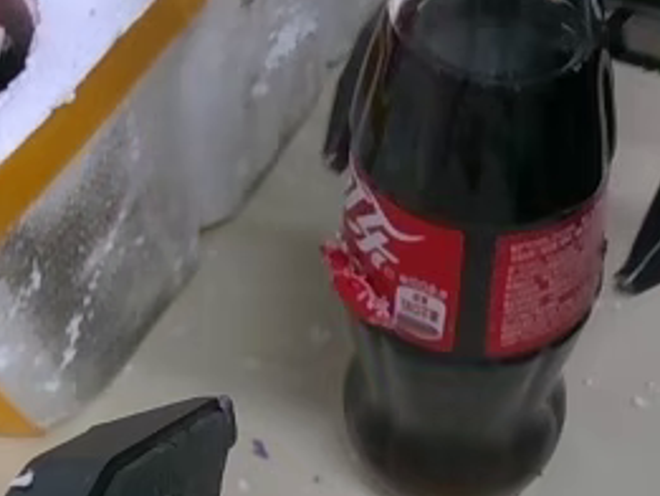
Report the depth value at the spot at 87,112. Answer in centimetres. Number only.
=> 21.7
From where this photo was taken, how far away is the spot at 135,31, in centimetres? Number only.
=> 22.3
i need the depth for the spot at 297,416
Answer in centimetres. Number only.
=> 26.9
Estimate the distance between the camera and the spot at 428,315. Answer in centimetres. Number only.
=> 19.1
Note to self: check how much farther the spot at 405,385 is from the camera than the spot at 398,120. Answer in centimetres. Number only.
=> 4.2
Can you tell how far the spot at 486,337 is from the camera, in centimetres? Number only.
=> 19.2
